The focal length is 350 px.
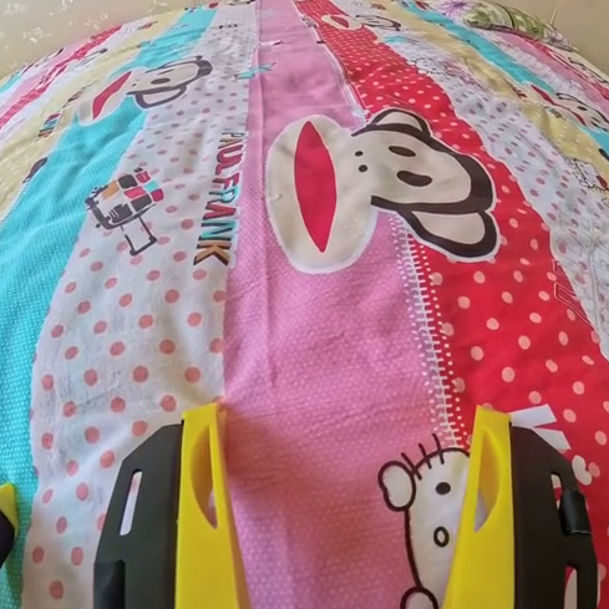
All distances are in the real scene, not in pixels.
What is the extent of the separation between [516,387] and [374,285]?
0.089 meters

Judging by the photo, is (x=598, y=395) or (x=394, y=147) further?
(x=394, y=147)

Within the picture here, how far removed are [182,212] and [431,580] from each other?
0.253 m

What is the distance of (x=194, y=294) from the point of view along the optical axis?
0.632 ft

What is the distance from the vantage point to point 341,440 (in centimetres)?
13.5

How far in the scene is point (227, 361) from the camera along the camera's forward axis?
0.168 m

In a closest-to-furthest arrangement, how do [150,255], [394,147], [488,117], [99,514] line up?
[99,514], [150,255], [394,147], [488,117]

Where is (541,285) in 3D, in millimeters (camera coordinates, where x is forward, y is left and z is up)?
(184, -140, 20)

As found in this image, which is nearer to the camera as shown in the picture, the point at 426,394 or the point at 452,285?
the point at 426,394

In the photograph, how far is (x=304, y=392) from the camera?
151 millimetres

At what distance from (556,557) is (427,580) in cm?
6.8

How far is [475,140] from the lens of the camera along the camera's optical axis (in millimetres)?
296

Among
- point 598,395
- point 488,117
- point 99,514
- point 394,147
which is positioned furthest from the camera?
point 488,117

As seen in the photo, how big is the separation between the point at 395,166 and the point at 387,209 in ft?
0.182

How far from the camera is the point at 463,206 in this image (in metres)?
0.226

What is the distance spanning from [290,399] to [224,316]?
0.061 meters

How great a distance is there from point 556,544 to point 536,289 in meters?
0.166

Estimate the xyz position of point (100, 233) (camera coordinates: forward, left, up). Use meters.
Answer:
(0.223, 0.137, 0.056)

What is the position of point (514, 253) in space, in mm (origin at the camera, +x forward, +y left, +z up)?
(201, -130, 40)

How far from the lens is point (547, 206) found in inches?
9.24

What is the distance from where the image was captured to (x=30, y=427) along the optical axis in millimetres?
139

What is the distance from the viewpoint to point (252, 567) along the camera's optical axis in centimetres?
10.5

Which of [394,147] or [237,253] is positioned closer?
[237,253]
